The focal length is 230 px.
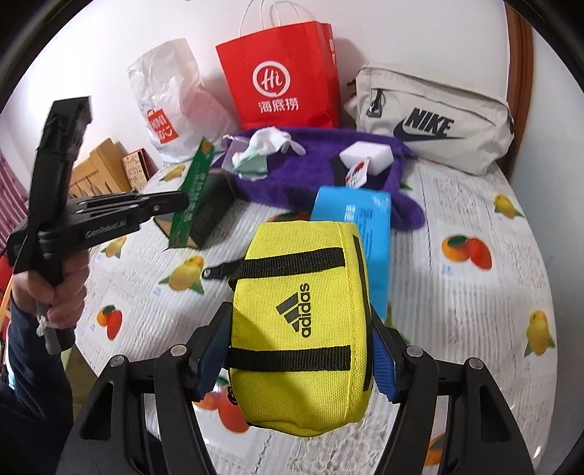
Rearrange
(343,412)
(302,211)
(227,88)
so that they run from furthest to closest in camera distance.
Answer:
1. (227,88)
2. (302,211)
3. (343,412)

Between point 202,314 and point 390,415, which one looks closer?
point 390,415

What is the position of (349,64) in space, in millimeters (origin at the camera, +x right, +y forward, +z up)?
(125, 393, 438)

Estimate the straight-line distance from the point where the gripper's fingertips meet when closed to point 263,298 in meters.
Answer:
0.03

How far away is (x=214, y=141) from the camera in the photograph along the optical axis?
0.48 m

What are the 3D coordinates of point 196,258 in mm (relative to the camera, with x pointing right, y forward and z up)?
(-146, 305, -15)

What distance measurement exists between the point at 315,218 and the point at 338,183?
13.8 cm

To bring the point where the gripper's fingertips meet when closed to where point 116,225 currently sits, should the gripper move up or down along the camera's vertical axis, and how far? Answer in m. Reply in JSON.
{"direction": "up", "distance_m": 0.052}

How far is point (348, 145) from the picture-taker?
41.1 centimetres

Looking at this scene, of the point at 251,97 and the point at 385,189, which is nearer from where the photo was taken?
the point at 385,189

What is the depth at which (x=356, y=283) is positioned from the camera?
0.327 ft

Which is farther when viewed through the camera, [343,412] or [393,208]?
[393,208]

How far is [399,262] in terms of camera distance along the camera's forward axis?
9.70 inches

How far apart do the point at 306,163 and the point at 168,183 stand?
342mm

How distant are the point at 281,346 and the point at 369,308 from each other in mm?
46

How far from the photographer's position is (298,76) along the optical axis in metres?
0.35

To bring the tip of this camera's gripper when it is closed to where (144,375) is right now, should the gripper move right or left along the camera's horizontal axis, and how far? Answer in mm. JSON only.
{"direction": "left", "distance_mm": 59}

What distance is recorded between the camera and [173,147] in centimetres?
46.9

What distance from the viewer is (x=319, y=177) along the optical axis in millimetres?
363

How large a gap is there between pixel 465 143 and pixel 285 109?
0.37 m

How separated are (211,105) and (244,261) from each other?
49.6 cm

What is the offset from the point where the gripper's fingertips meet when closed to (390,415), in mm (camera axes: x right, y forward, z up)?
(83, 20, -114)

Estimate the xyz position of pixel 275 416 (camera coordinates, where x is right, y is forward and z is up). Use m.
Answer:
(-0.010, 0.079, -0.074)

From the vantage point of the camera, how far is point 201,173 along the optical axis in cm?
20.5

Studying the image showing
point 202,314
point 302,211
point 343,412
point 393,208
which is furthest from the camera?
point 302,211

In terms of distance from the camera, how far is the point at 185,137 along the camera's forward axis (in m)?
0.44

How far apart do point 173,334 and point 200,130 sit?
0.44m
